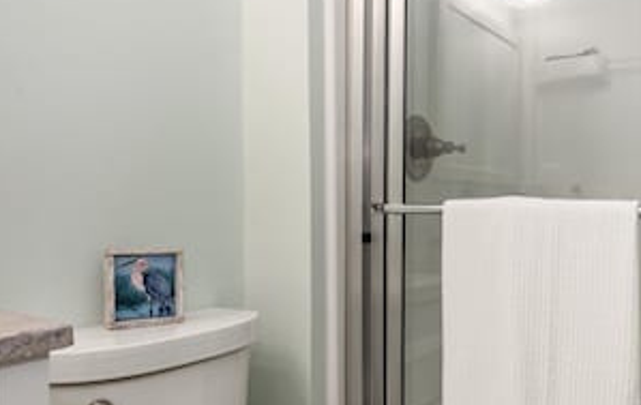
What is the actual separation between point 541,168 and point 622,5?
0.95 feet

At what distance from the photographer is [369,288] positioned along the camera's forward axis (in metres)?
1.30

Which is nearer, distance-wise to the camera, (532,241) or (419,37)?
(532,241)

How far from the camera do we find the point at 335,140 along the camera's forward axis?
1.27 metres

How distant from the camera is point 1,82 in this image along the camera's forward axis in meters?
0.93

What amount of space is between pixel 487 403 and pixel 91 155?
0.82m

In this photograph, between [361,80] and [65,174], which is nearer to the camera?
[65,174]

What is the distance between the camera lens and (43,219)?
978 mm

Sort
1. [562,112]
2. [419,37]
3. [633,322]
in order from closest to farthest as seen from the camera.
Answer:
[633,322]
[562,112]
[419,37]

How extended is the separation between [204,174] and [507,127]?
2.00 ft

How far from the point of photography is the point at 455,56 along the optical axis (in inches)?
48.5

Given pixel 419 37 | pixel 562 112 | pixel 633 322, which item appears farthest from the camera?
pixel 419 37

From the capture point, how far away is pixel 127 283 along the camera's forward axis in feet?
3.42

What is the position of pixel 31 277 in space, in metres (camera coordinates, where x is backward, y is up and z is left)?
(-0.95, -0.12, 0.47)

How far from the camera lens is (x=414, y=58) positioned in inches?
50.5

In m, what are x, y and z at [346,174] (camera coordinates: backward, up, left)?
(-1.31, 0.06, -0.05)

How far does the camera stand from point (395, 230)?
4.18 feet

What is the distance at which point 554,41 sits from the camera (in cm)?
109

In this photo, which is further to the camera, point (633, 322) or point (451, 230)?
point (451, 230)

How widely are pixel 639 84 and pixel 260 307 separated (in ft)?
2.72

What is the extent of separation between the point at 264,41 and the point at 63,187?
55 cm

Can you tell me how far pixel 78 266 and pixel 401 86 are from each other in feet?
2.42

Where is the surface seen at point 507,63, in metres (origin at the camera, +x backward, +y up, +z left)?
(-1.15, 0.26, -0.35)
